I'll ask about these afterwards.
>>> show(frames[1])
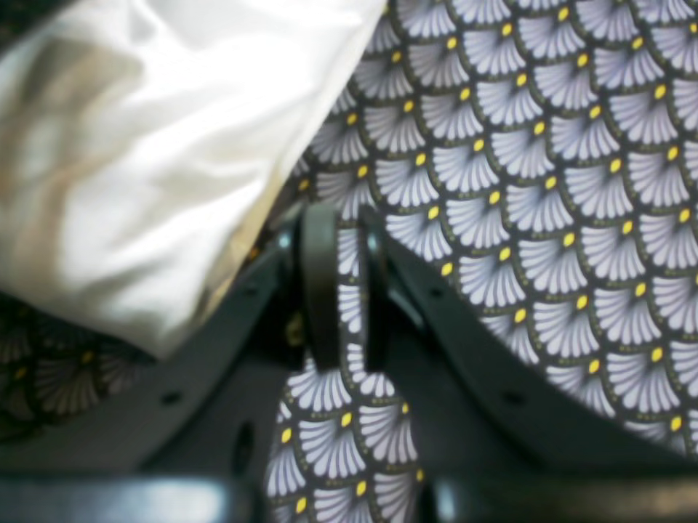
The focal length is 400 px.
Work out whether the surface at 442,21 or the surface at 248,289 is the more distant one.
the surface at 442,21

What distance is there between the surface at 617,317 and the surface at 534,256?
about 4.4 cm

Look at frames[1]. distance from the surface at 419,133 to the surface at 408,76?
about 2.9 cm

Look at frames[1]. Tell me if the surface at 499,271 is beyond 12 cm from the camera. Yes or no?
yes

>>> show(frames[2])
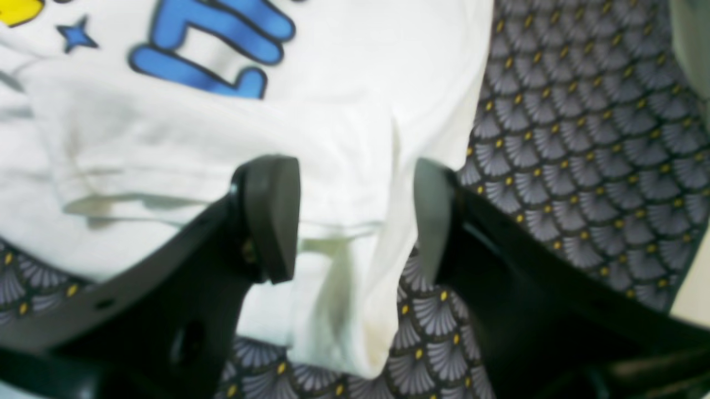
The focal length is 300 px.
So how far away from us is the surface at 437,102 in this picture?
about 20.1 cm

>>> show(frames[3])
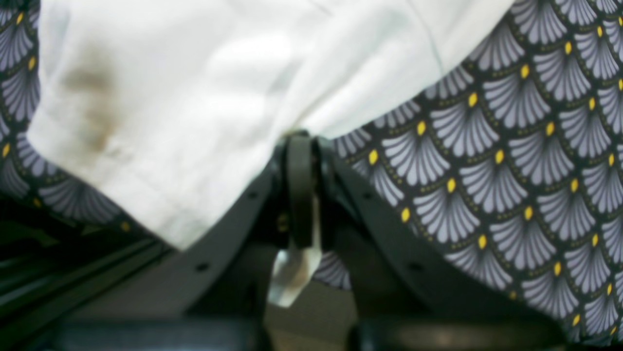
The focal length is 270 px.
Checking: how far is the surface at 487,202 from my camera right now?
about 12.0 cm

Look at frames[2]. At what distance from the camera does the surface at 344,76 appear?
about 19.2 cm

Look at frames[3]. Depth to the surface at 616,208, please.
about 12.4 cm

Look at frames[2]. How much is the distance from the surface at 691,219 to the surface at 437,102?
about 25.6 cm

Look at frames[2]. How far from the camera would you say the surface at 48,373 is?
about 3.9 cm

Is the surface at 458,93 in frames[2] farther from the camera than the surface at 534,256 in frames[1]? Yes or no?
yes

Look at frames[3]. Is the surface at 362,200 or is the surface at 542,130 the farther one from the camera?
the surface at 542,130

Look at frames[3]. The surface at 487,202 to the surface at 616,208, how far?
about 6.6 cm

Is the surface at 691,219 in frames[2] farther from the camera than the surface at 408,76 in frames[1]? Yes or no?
yes

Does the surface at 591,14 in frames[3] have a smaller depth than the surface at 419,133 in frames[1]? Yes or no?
yes

